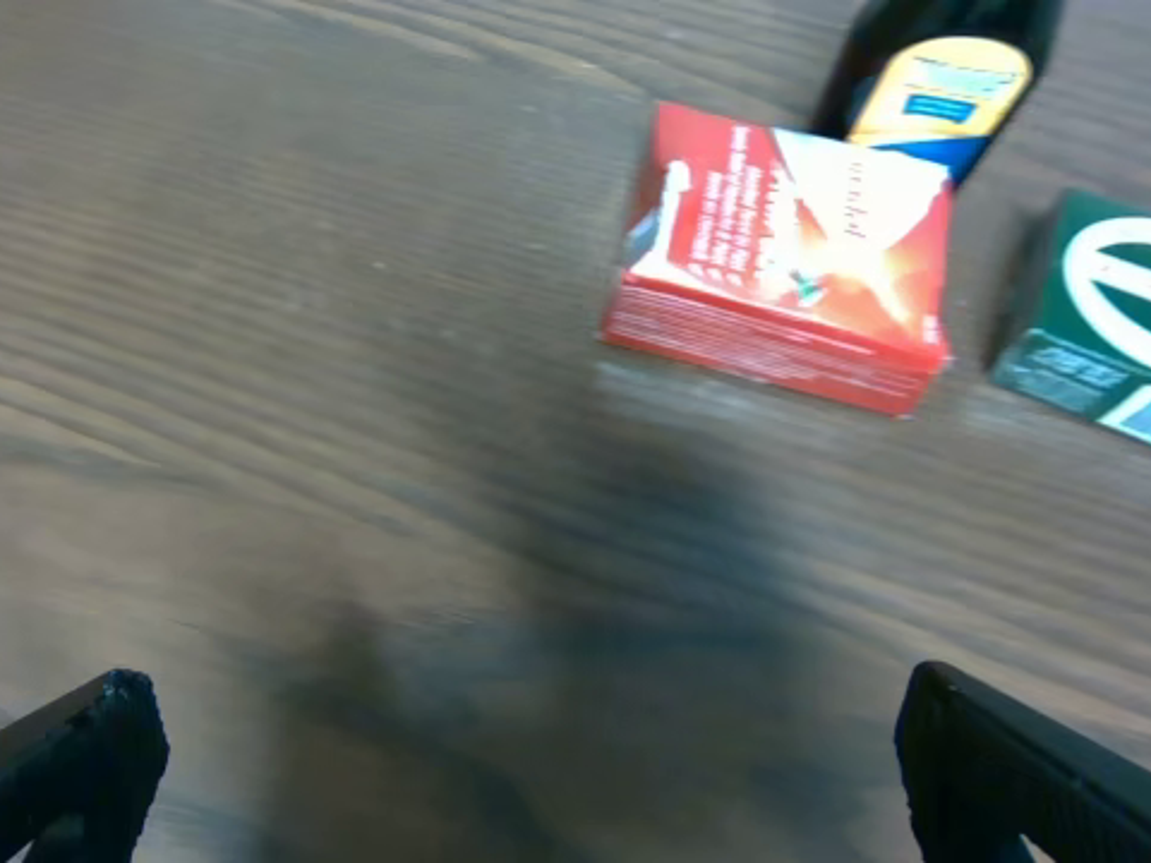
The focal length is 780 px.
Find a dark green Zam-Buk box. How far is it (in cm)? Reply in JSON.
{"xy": [1142, 310], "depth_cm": 20.6}
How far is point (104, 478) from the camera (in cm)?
19.8
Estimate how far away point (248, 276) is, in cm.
23.0
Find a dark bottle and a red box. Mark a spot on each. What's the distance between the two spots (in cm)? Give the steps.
Dark bottle: pixel (941, 63), depth ≈ 20.1 cm
Red box: pixel (780, 288), depth ≈ 19.7 cm
Difference across the image ≈ 7.5 cm
Depth difference = 20.1 - 19.7 = 0.4 cm
Distance = √(difference across the image² + depth difference²) = √(7.5² + 0.4²) = 7.5 cm
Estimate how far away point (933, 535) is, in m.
0.200
